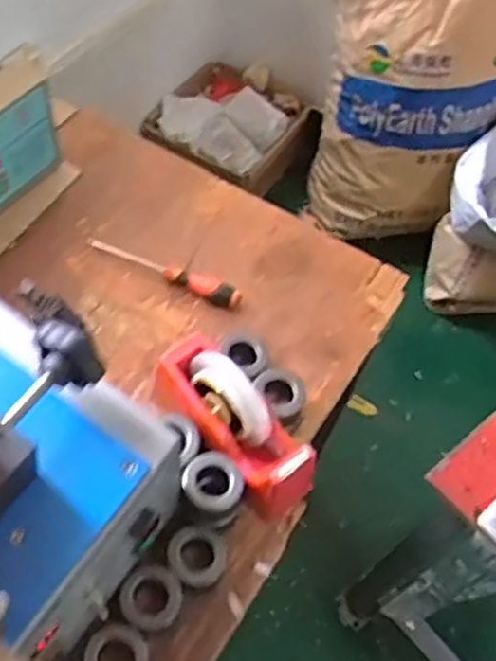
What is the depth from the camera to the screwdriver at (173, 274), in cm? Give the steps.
Edge pixels: (89, 238), (238, 304)
Real span across the view ≈ 21.3 cm
Apparent span = √((238 − 89)² + (304 − 238)²) = 163 px
Focal length ≈ 720 px
Distance = focal length × real span ÷ apparent span = 720 × 21.3 ÷ 163 = 94.1 cm
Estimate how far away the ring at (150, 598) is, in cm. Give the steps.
Edge pixels: (150, 564), (150, 632)
Real span across the view ≈ 6.8 cm
Apparent span = 632 − 564 = 68 px
Distance = focal length × real span ÷ apparent span = 720 × 6.8 ÷ 68 = 72.0 cm
